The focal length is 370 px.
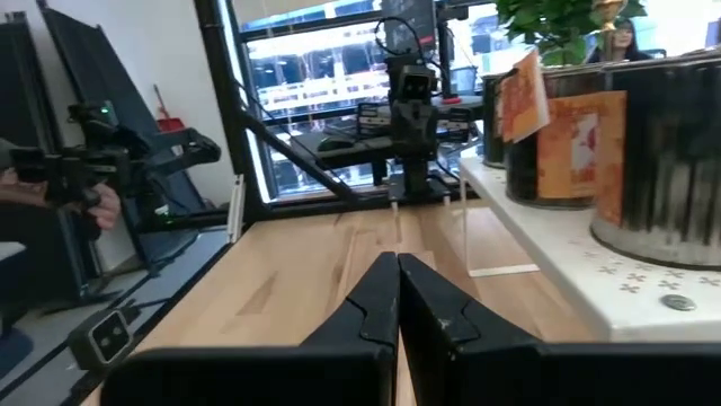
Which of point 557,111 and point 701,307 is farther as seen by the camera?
point 557,111

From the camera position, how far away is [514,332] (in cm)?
6.1

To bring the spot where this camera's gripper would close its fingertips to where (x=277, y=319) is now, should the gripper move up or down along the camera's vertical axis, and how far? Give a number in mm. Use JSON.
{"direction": "down", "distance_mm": 122}

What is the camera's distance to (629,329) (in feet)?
0.46

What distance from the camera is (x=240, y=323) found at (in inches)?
17.49

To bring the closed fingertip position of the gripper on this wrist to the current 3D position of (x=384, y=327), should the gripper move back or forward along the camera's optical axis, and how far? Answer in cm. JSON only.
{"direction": "back", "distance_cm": 4.6}

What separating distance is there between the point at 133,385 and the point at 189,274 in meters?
0.63

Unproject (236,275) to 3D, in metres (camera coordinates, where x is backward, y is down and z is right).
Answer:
(-0.569, 0.112, -0.206)

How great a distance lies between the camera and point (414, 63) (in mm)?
624

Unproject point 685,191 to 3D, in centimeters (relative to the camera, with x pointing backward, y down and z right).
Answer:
(-15.7, -0.6, 13.8)

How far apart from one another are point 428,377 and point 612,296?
126 mm

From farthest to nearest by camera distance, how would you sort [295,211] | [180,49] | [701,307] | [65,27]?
[180,49] → [65,27] → [295,211] → [701,307]

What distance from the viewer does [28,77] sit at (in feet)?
7.07

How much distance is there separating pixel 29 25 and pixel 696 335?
127.48 inches

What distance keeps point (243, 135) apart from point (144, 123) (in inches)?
115.83

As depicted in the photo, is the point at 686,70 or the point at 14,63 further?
the point at 14,63

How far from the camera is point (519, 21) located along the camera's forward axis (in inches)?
21.75

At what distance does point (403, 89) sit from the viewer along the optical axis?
620mm

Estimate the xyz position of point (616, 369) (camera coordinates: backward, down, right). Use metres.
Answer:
(-0.035, 0.016, 0.024)

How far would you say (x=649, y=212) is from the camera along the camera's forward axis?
17.0 cm

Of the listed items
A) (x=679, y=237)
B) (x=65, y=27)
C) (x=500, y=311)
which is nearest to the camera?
(x=679, y=237)

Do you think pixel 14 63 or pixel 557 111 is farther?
pixel 14 63

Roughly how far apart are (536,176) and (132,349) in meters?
0.47

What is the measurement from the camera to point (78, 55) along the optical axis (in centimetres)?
248.5

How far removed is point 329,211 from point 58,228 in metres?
2.59

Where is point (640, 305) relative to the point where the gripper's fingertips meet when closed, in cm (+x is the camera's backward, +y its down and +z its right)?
(-4.0, 2.3, 10.2)

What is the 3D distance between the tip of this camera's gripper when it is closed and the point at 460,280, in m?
0.39
